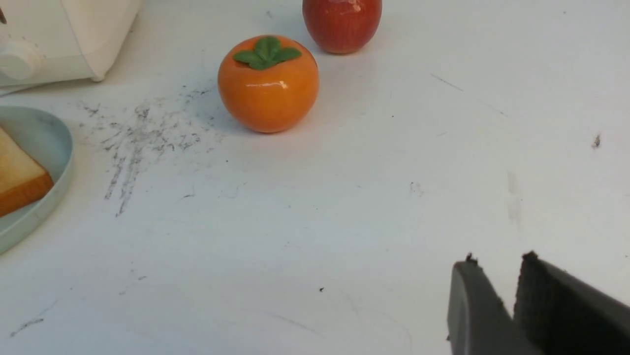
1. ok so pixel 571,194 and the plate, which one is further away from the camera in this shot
the plate
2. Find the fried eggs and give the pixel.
can't see any fried eggs
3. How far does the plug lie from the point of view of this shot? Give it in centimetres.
not found
